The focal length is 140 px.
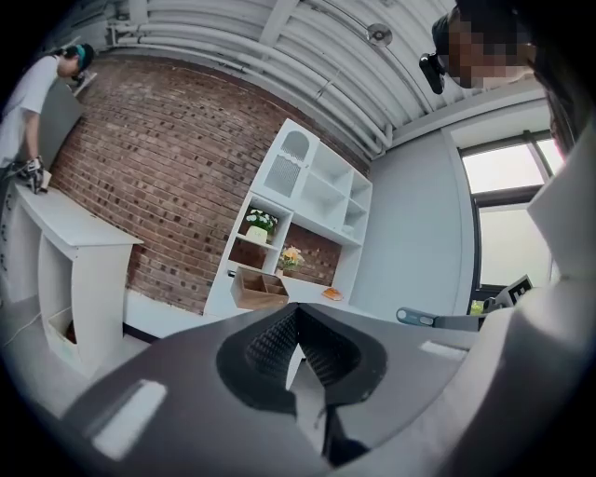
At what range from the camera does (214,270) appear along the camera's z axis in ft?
3.010

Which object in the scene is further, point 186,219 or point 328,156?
point 328,156

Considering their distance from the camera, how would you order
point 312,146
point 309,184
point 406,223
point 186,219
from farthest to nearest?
point 406,223
point 309,184
point 312,146
point 186,219

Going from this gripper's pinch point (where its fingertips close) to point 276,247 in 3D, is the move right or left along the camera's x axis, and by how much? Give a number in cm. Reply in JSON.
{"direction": "left", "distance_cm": 13.3}

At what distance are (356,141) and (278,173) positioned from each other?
1.294m

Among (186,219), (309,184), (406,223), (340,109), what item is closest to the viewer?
(186,219)

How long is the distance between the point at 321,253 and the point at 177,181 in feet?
4.476

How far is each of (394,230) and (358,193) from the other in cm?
53.6

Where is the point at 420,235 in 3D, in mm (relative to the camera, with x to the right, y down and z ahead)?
(1102, -4, 1024)

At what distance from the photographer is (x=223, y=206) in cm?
95.7

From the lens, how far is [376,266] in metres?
1.307

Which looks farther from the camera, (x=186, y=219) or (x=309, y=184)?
(x=309, y=184)

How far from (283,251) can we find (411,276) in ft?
3.599

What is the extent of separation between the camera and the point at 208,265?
89.7 cm

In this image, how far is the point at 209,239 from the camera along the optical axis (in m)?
0.910

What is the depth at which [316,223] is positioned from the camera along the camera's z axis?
957 mm

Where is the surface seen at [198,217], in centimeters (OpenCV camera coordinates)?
(-70.0, -12.9, 87.5)

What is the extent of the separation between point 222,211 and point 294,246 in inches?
25.57

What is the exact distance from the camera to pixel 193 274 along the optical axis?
84.3cm

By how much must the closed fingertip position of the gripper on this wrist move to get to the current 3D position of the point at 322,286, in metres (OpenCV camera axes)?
(0.223, 0.413, 1.123)

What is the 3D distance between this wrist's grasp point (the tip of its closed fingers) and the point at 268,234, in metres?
0.801

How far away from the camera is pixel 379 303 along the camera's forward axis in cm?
113.6

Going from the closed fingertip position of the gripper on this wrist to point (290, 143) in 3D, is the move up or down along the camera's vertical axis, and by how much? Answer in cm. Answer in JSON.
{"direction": "up", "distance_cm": 68.6}

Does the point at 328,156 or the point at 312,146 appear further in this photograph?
the point at 328,156

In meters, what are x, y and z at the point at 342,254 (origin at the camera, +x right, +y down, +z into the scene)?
(0.435, 0.186, 1.323)

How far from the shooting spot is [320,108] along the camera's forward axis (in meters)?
1.224

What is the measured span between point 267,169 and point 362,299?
1.449 m
